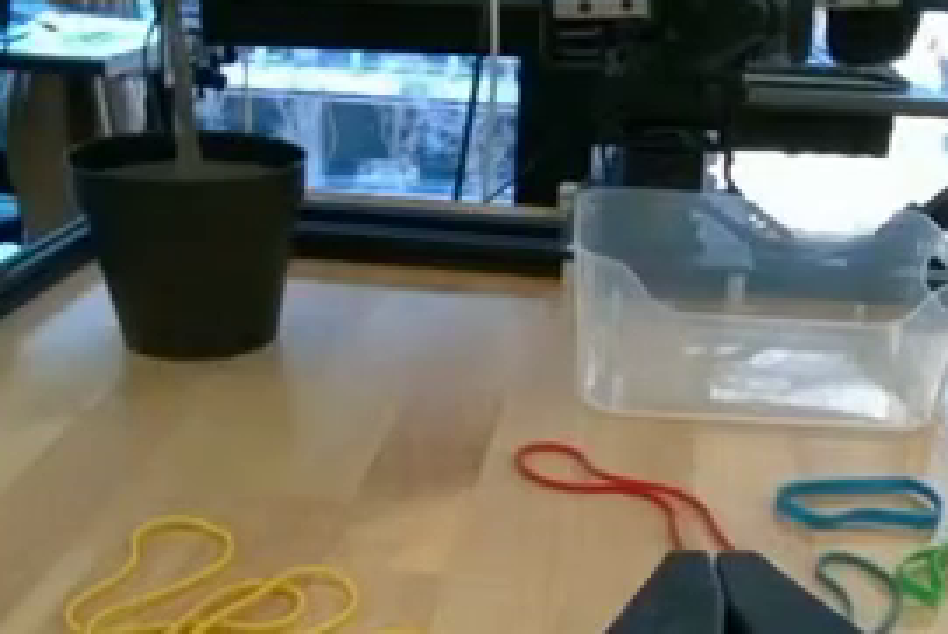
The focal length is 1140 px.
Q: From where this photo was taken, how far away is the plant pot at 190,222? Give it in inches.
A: 21.6 in.
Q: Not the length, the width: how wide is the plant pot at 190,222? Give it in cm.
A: Roughly 9.3 cm.
